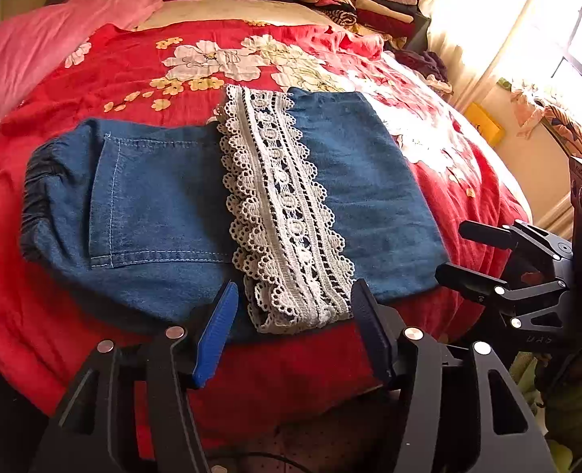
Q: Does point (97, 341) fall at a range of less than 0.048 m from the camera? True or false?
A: False
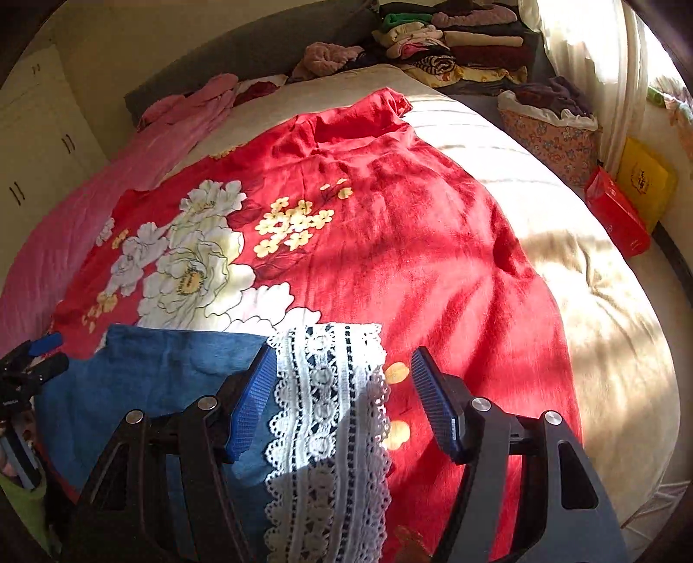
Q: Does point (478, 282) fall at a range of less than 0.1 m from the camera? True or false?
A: False
